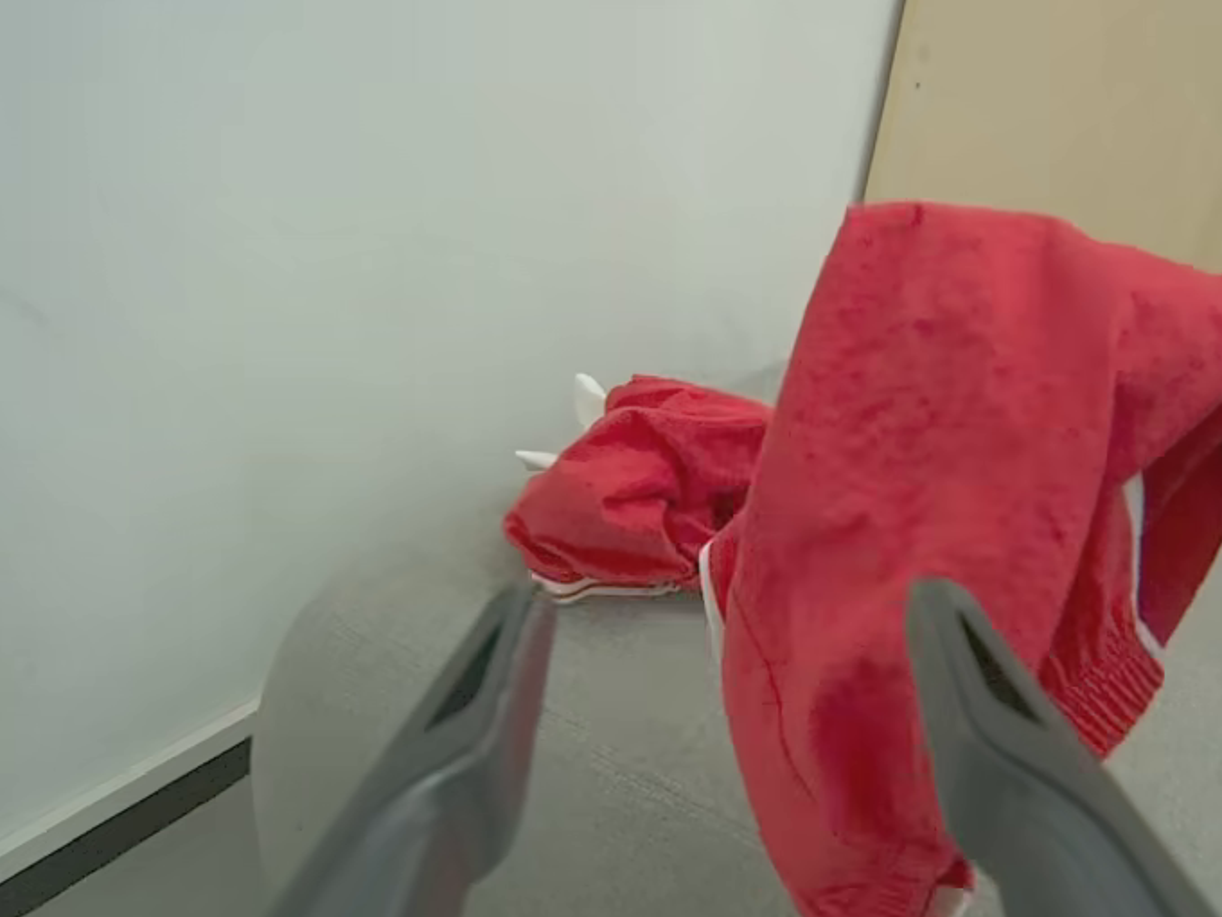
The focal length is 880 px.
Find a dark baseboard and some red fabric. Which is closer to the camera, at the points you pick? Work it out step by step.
Dark baseboard: at (108, 838), depth ≈ 68.7 cm
Red fabric: at (1036, 367), depth ≈ 20.6 cm
Compare the depths: 20.6 < 68.7
Answer: red fabric
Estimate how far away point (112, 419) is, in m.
0.586
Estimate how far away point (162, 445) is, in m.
0.626
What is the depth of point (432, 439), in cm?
87.3
